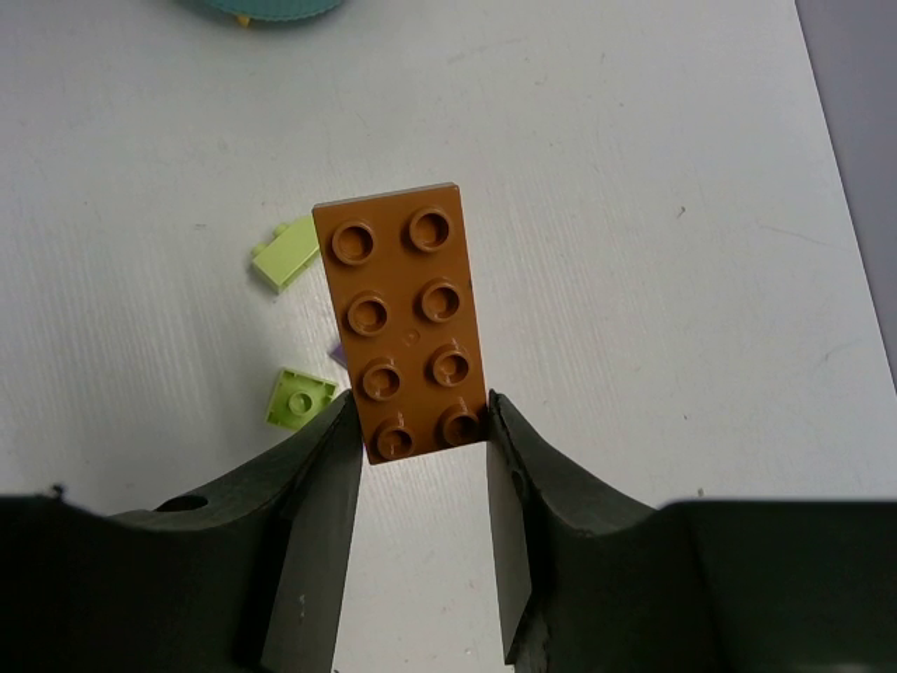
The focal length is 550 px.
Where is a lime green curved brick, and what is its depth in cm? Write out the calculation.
Location: (278, 260)
Edges: (275, 236), (306, 267)
Size in the image = sqrt((306 - 275)**2 + (267 - 236)**2) = 44 px
Real size ~ 2.3 cm
Distance = focal length * real size / size in the image = 550 * 2.3 / 44 = 28.8 cm
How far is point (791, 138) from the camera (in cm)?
44.1
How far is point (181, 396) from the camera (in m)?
0.30
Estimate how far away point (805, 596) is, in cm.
3.1
